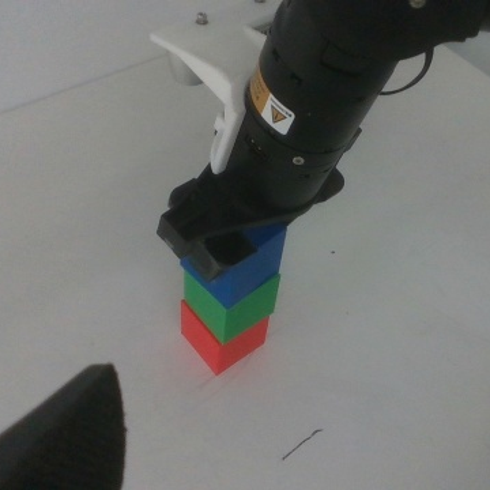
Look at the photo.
The red cube at pixel (240, 347) — how far ahead of the fingertips along the approach axis (cm)?
32.4 centimetres.
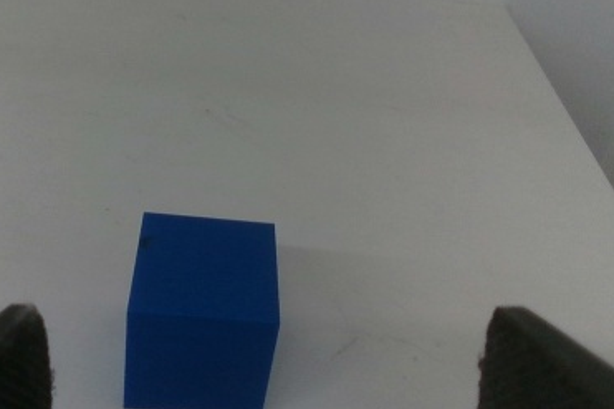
The blue cube at pixel (202, 313) — how far ahead of the fingertips along the approach axis (cm)?
10.6 centimetres.
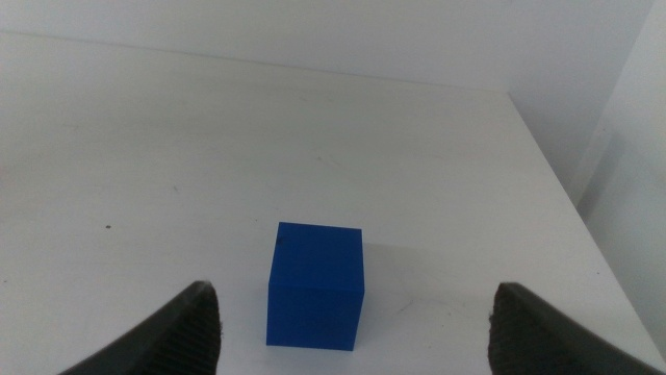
The blue cube at pixel (315, 283) — how far ahead of the fingertips along the approach axis (cm)?
10.7 centimetres.
